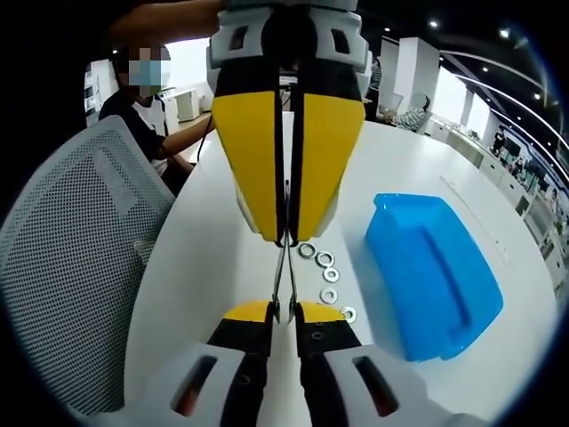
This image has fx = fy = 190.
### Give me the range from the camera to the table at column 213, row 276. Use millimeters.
The camera is 158 millimeters from the table at column 213, row 276.

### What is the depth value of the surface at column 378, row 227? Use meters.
Roughly 0.174 meters from the viewpoint.

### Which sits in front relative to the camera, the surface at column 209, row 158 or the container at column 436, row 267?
The container at column 436, row 267 is the nearer one.

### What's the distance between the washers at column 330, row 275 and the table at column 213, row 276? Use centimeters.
Approximately 10.8 centimeters.

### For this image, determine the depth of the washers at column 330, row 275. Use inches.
It's roughly 6.6 inches from the lens.

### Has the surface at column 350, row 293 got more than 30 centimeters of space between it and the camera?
no

